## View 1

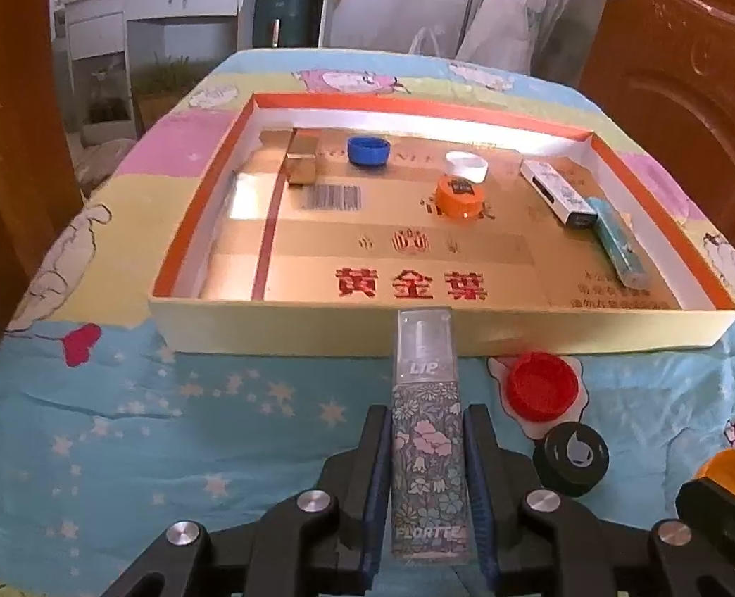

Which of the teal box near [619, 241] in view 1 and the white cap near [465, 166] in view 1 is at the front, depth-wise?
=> The teal box, I think.
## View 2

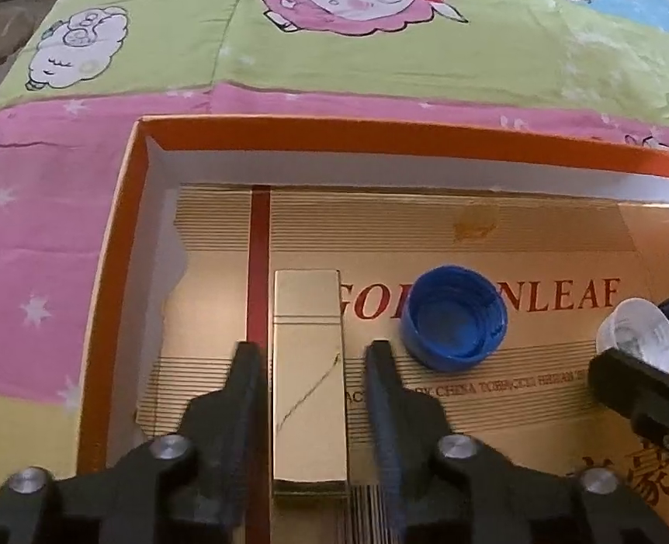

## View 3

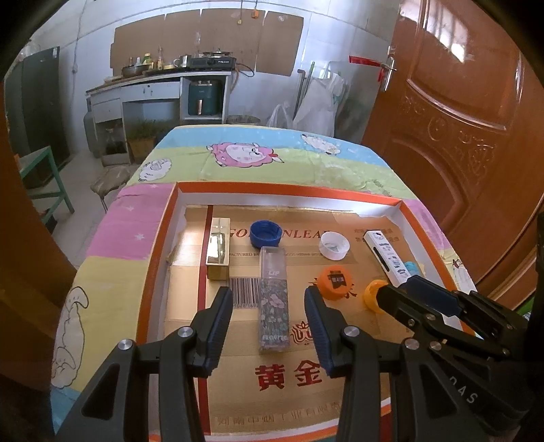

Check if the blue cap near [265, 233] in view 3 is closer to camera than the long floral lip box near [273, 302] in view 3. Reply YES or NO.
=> NO
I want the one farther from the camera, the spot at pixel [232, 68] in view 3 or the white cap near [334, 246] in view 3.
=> the spot at pixel [232, 68] in view 3
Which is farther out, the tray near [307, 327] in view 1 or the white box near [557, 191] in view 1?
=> The white box.
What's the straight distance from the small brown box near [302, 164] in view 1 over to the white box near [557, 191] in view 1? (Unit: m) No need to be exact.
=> My estimate is 0.17 m.
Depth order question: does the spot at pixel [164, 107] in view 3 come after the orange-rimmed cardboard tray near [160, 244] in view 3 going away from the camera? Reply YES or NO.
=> YES
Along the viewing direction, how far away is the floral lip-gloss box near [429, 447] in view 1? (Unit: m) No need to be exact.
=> It's 0.11 m away.
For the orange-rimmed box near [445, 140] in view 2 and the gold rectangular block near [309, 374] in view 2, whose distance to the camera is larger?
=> Probably the orange-rimmed box.
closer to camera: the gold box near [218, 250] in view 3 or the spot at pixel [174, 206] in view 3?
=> Pretty sure it's the gold box near [218, 250] in view 3.
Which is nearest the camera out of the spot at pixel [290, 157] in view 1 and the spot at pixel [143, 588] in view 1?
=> Should be the spot at pixel [143, 588] in view 1.
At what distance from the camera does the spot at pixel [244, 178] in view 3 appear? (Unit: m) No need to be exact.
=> It's about 0.29 m away.
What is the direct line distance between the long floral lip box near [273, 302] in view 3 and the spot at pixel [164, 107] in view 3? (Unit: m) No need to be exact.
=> The distance is about 1.89 m.
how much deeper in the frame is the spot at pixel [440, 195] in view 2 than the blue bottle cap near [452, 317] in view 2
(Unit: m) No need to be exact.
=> Something like 0.03 m.
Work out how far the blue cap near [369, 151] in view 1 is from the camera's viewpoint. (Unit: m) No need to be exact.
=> It's 0.28 m away.
